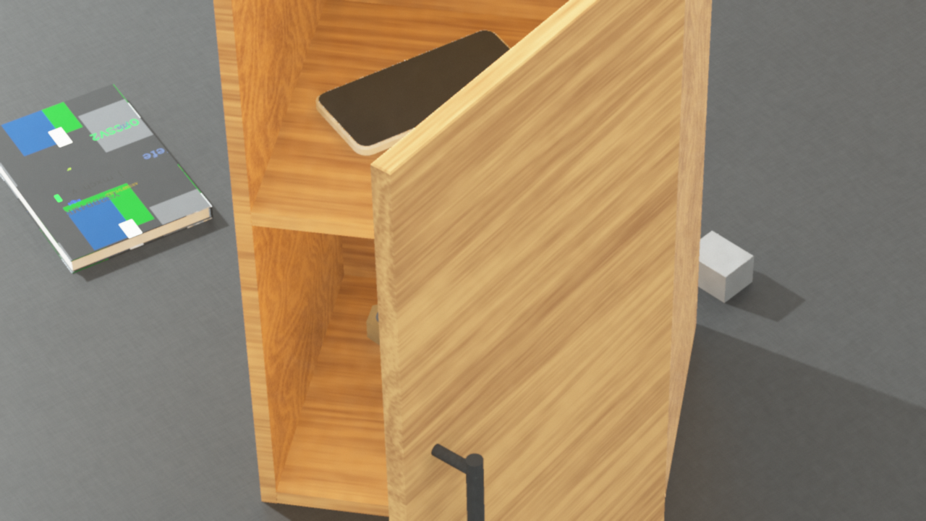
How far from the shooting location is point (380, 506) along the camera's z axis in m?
2.142

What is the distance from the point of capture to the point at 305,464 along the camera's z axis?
85.51 inches

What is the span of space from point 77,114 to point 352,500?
0.508m

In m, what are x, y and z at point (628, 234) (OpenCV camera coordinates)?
(0.104, -0.017, 1.841)

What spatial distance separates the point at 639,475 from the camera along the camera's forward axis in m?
2.014

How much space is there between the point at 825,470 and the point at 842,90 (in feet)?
1.466

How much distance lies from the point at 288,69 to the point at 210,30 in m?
0.557

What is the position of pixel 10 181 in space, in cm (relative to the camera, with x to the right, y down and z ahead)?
(-37.5, -6.6, 242.1)

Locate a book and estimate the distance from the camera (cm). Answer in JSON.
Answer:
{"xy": [97, 179], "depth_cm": 241.2}

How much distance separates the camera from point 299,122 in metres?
2.034

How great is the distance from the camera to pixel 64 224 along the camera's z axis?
2371 mm

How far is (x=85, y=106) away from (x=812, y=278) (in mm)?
635

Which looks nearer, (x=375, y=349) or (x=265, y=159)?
(x=265, y=159)

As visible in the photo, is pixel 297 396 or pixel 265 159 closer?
pixel 265 159

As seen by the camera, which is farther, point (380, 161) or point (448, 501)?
point (448, 501)

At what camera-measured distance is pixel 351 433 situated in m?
2.195

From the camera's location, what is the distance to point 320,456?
2177mm

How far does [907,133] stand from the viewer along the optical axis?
2.456m
